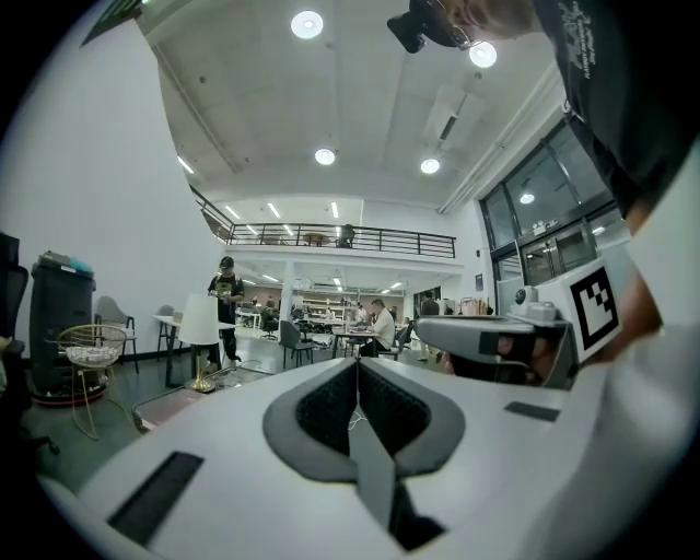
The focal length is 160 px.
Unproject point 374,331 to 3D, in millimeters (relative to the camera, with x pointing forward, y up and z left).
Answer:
(2448, -800, -330)

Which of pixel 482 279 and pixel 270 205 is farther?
pixel 270 205

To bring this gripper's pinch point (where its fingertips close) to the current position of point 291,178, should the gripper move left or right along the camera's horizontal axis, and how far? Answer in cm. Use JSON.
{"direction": "left", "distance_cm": 211.2}

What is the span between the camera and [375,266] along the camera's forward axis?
4.569 meters

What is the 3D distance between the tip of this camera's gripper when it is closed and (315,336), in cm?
443.3

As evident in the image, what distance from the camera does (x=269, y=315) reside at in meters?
5.510

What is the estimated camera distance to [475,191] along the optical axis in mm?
3769

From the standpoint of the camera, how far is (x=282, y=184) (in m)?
4.970

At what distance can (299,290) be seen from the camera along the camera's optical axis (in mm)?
4777

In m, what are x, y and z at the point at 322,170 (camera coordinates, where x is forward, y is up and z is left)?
(4.917, 3.708, 1.041)

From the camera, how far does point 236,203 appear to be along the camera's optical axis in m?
6.212

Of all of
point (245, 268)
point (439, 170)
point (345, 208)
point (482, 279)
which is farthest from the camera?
point (345, 208)

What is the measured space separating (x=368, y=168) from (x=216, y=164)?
5554mm

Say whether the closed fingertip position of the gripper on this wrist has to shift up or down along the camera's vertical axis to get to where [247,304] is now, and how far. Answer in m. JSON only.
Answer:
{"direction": "down", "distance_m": 1.132}

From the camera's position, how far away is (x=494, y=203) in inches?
142.56

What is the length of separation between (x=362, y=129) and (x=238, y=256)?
17.068 ft

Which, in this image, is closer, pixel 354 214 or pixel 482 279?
pixel 482 279

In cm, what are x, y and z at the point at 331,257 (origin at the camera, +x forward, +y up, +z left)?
(455.5, 62.3, 58.8)

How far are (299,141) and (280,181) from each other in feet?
4.917

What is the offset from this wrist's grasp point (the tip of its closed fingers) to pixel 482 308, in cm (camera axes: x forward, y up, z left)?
(327.7, -65.9, -315.4)

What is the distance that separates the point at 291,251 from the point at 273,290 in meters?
3.838

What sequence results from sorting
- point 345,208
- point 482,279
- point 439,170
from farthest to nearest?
point 345,208 → point 439,170 → point 482,279

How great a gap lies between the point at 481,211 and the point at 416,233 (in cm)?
213.7

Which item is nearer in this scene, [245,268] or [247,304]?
[245,268]

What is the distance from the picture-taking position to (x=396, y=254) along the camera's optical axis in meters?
4.550

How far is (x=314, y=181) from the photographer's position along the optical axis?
16.334 ft

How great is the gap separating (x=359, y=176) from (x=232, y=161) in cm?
464.1
